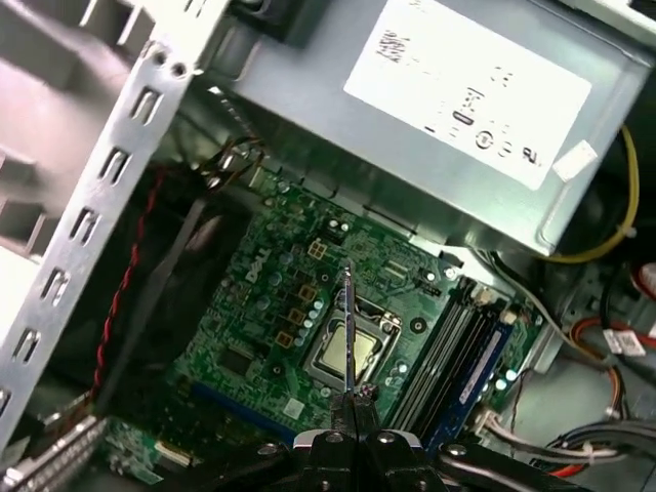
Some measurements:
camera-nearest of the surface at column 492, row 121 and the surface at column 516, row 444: surface at column 492, row 121
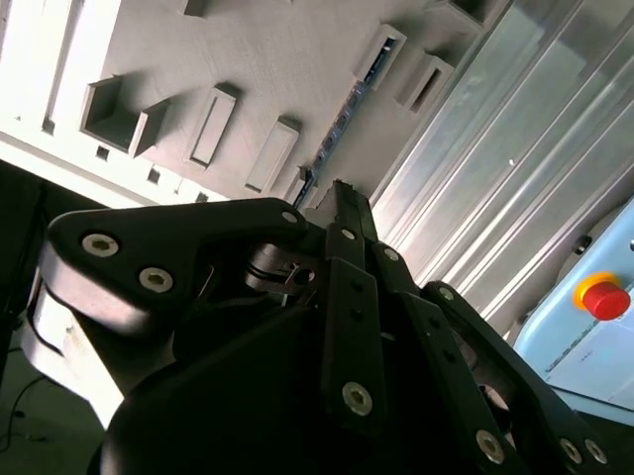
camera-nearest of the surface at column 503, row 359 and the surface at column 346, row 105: surface at column 503, row 359
